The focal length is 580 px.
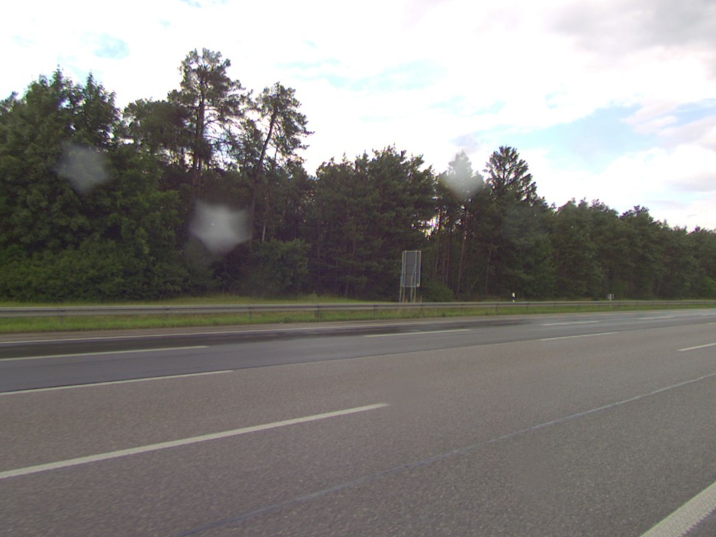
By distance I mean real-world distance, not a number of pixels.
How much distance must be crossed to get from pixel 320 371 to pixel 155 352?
4.26m

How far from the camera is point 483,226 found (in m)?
61.2

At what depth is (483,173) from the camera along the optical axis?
6767 centimetres

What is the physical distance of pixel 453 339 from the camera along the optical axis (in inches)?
687

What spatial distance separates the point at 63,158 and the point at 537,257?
49644mm

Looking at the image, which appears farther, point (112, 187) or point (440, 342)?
point (112, 187)

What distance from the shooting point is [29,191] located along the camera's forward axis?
29324 mm

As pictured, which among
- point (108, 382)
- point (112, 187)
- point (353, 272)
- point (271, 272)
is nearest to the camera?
point (108, 382)

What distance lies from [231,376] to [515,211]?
59.2 meters

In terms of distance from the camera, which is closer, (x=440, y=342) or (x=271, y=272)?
(x=440, y=342)

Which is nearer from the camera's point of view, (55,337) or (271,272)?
(55,337)

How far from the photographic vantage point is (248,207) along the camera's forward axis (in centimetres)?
4714

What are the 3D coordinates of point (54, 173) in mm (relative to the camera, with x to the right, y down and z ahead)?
(-15952, -4868, 29222)

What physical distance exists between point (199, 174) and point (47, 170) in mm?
14845

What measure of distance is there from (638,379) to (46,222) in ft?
93.1

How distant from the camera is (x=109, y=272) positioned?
97.8 ft

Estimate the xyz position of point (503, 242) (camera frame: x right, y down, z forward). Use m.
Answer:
(14.88, -2.59, 63.10)

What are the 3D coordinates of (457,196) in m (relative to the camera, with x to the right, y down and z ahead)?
(9.54, -6.71, 58.84)

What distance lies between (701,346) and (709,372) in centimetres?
603

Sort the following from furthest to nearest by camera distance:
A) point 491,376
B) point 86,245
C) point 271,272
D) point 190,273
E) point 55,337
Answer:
point 271,272 > point 190,273 > point 86,245 > point 55,337 > point 491,376

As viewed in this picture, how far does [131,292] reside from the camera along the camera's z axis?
31174 mm

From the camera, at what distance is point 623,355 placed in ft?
45.9

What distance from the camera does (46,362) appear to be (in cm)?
1038
